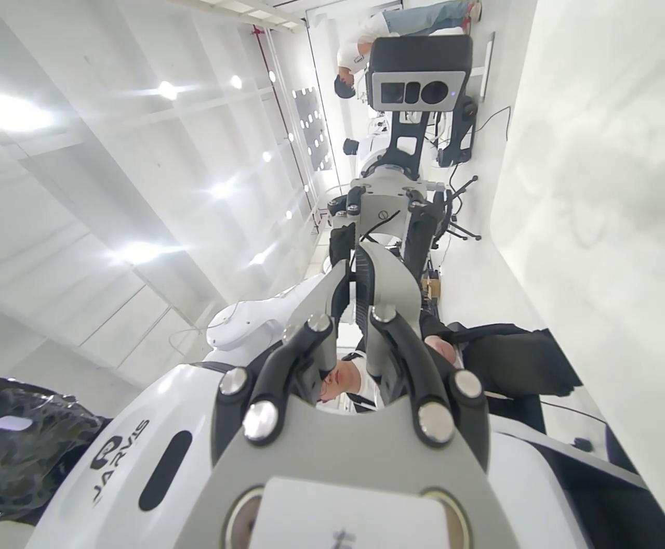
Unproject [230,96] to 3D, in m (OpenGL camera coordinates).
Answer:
(-2.171, 2.858, -4.128)

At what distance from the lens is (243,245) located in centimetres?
439.5

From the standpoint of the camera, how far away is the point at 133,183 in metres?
2.95

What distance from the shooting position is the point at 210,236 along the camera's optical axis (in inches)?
150.32

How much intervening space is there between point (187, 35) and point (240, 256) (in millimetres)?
3498

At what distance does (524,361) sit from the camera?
0.66 m

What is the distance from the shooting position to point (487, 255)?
2.23 meters

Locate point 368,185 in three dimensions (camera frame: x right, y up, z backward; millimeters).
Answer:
(15, 64, -210)

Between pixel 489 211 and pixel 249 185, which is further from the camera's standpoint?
pixel 249 185

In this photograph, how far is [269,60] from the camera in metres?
4.80

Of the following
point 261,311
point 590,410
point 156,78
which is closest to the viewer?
point 261,311

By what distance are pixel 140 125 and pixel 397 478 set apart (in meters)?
4.43

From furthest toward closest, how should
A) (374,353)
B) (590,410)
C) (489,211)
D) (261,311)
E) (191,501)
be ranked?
(489,211) > (590,410) > (261,311) > (191,501) > (374,353)

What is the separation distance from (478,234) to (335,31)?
485.7 cm

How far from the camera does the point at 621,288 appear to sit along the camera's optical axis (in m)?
0.21

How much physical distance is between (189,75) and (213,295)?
3.48 metres

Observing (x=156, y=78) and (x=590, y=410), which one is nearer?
(x=590, y=410)

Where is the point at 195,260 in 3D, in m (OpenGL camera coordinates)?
(-2.444, -0.055, -3.580)

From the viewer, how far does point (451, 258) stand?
367.3 centimetres

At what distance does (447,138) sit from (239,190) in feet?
11.98

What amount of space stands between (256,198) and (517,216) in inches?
195.26

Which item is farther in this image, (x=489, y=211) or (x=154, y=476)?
(x=489, y=211)

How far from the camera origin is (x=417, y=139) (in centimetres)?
22.5
